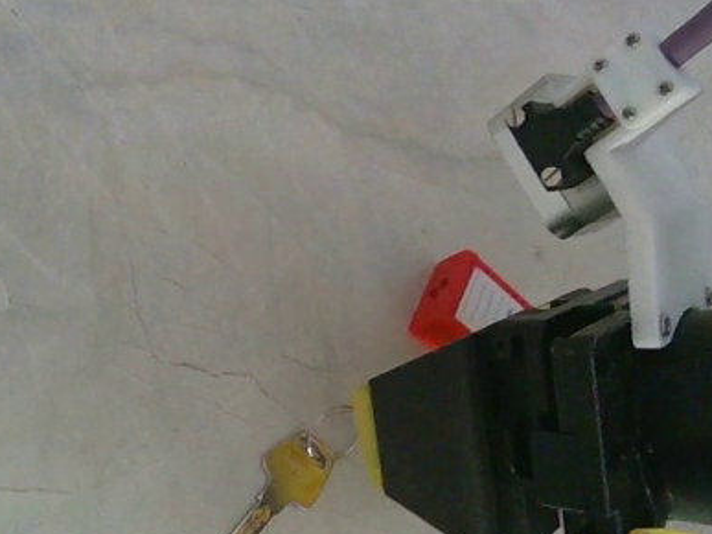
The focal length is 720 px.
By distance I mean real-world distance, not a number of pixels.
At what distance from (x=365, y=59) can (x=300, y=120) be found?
0.053 metres

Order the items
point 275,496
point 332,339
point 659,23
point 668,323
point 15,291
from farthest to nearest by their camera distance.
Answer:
point 659,23, point 332,339, point 275,496, point 15,291, point 668,323

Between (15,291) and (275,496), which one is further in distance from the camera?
(275,496)

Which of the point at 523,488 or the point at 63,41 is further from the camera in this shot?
the point at 63,41

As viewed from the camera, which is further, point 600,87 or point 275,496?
point 275,496

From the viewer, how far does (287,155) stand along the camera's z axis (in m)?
0.286

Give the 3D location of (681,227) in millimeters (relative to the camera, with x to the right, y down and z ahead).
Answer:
(82, -10, 191)

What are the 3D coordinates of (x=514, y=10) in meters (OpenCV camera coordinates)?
(0.085, -0.139, 0.404)

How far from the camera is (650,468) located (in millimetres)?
181

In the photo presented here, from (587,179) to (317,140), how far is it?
0.132m

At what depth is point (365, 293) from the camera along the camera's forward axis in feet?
0.944

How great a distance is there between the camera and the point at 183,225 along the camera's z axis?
9.86 inches

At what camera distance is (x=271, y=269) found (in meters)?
0.266

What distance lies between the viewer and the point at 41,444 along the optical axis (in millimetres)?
202

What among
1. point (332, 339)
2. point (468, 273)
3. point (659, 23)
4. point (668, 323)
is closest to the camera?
point (668, 323)

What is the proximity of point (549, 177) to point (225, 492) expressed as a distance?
138mm

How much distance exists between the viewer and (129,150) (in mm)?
247

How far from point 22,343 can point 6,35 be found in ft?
0.343

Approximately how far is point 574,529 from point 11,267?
17.5cm

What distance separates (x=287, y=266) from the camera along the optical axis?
0.270 metres

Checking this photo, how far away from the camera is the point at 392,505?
0.871ft

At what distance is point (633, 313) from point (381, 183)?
14.7 cm

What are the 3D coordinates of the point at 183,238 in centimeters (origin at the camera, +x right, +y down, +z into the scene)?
(-6.0, -1.0, 24.9)
